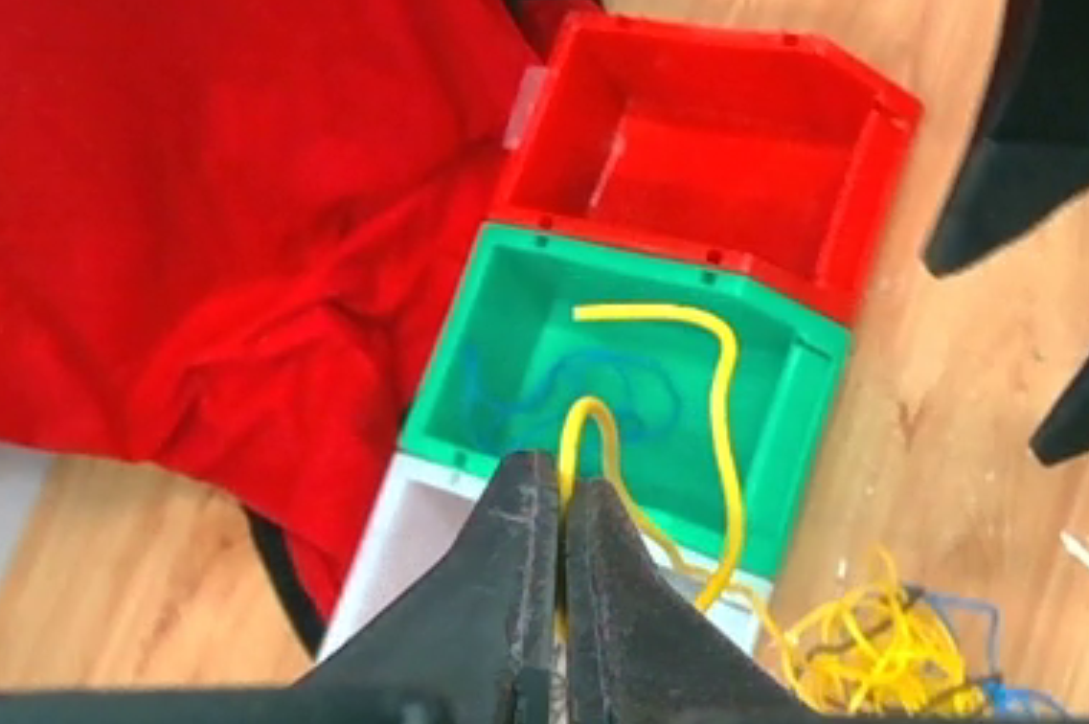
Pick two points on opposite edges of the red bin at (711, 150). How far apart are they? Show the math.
Physical span ≈ 18.4 cm
Edges: (537, 92), (891, 200)
Apparent span = √((891 − 537)² + (200 − 92)²) = 370 px
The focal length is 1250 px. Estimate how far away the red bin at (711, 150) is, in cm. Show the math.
Depth = focal length × physical span ÷ apparent span = 1250 × 18.4 ÷ 370 = 62.2 cm
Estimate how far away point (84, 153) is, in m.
0.590
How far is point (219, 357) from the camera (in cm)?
66.7
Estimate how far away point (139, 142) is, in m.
0.603
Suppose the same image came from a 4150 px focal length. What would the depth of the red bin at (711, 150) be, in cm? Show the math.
Depth = focal length × physical span ÷ apparent span = 4150 × 18.4 ÷ 370 = 206.4 cm
